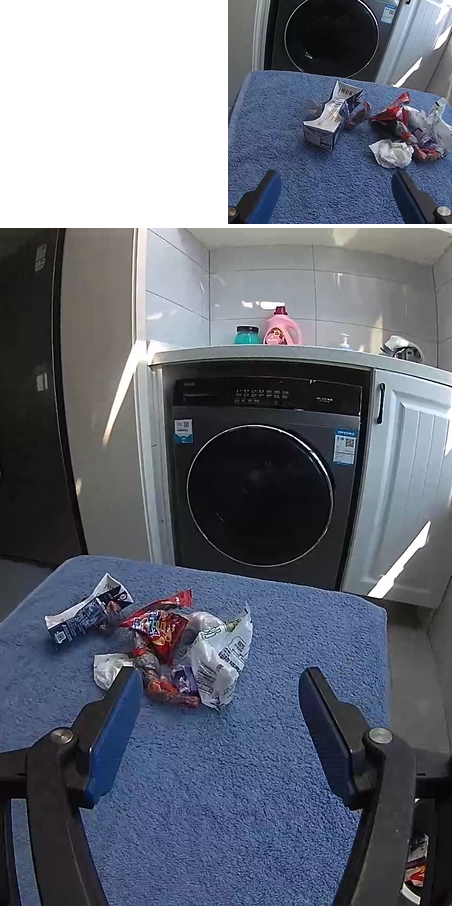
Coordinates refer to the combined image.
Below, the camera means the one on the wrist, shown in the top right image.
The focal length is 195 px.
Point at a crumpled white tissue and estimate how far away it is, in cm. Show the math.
Location: (392, 153)
Edges: (386, 168), (392, 141)
Span in the image = sqrt((392 - 386)**2 + (168 - 141)**2) = 28 px
True span ~ 4.5 cm
Depth = focal length * true span / span in the image = 195 * 4.5 / 28 = 31.3 cm
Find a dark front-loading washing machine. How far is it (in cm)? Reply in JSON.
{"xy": [333, 30], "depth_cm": 90.1}
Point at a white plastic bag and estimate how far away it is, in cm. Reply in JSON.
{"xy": [440, 126], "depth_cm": 33.1}
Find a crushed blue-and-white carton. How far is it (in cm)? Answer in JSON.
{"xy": [331, 117], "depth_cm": 29.9}
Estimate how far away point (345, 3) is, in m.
0.816
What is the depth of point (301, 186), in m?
0.244
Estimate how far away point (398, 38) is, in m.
1.010
